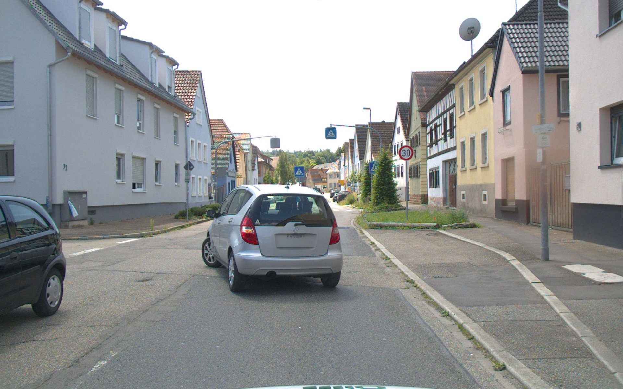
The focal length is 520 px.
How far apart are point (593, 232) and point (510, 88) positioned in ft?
29.1

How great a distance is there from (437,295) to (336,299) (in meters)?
1.52

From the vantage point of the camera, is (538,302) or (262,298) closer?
(538,302)

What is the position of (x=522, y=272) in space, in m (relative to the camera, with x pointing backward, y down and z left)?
(-9.10, 1.35, -3.58)

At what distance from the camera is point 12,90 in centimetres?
1994

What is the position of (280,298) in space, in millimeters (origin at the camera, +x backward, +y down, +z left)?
(-7496, 1465, 511)

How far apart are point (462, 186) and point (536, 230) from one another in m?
13.4

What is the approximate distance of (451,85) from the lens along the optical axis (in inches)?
1203

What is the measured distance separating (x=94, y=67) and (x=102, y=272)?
14982 mm

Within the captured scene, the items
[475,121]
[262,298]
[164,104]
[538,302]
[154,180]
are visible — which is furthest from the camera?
[164,104]

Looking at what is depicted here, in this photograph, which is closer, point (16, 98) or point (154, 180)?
point (16, 98)

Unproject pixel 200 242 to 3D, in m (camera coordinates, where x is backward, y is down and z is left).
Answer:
(-15.40, 1.45, 3.43)

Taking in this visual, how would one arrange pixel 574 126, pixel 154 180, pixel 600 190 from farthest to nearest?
pixel 154 180, pixel 574 126, pixel 600 190

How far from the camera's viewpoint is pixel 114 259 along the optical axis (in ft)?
38.6

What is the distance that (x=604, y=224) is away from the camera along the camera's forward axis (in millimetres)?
11735

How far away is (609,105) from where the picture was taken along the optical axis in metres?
11.5

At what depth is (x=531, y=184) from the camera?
60.1 feet

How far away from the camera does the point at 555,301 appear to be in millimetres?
6782

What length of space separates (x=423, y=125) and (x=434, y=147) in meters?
6.89

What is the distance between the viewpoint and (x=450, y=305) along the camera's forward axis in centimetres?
690

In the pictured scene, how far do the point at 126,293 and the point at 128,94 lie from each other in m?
20.2

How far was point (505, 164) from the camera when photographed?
2127 centimetres

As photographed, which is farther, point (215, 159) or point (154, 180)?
point (215, 159)
